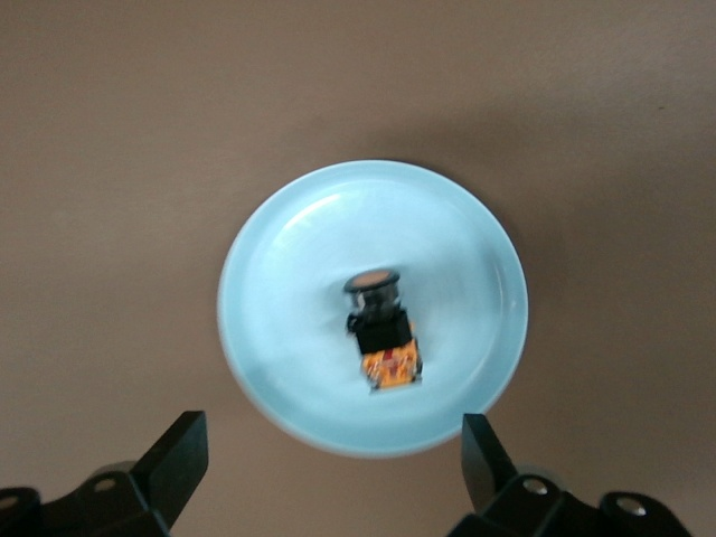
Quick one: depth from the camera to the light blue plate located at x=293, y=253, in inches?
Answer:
10.4 inches
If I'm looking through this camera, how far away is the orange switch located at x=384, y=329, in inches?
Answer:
9.7 inches
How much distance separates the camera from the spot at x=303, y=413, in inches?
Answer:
11.3 inches
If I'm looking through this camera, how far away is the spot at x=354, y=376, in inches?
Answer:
11.1 inches
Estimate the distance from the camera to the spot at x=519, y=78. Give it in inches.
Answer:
9.6 inches
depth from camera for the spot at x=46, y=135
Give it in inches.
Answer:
10.4 inches
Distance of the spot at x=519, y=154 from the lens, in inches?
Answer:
9.9 inches
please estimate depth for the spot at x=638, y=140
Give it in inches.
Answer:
9.7 inches
